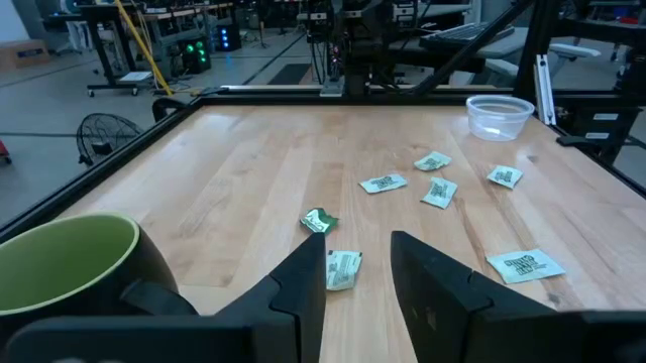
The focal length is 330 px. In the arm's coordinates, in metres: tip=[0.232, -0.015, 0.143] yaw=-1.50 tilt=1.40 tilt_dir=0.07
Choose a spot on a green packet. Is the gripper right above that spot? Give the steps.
Green packet: pixel (317, 220)
Going straight down, the gripper lands: below the image
Gap right in the image ~ -0.020 m
Gap up in the image ~ 0.215 m
Image right, in the arm's axes = (cos(yaw), sin(yaw)) = (cos(-1.50), sin(-1.50)) = (0.071, -0.997)
Image up, in the arm's axes = (-sin(yaw), cos(yaw)) = (0.997, 0.071)
Move = gap right * image right + gap up * image up = -0.020 * (0.071, -0.997) + 0.215 * (0.997, 0.071) = (0.213, 0.035) m
Goal = tip + move = (0.232, -0.015) + (0.213, 0.035) = (0.445, 0.020) m
Distance to move = sqrt(0.213**2 + 0.035**2) = 0.216 m
Lined up (within 0.02 m)? 0.216 >= 0.02, so no
